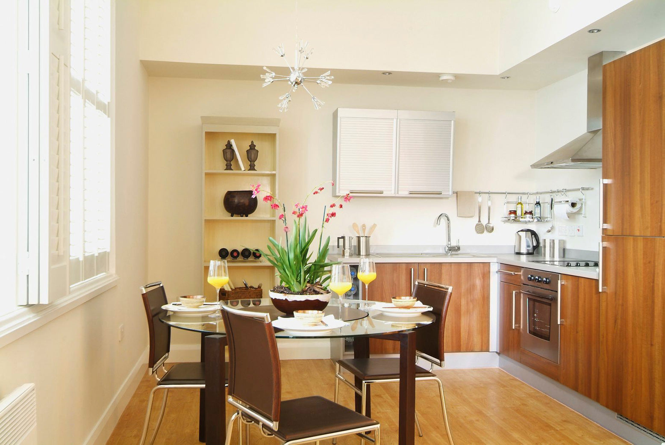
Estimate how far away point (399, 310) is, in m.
2.668
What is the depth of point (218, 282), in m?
2.658
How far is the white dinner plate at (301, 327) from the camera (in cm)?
221.9
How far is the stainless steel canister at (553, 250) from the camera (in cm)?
482.8
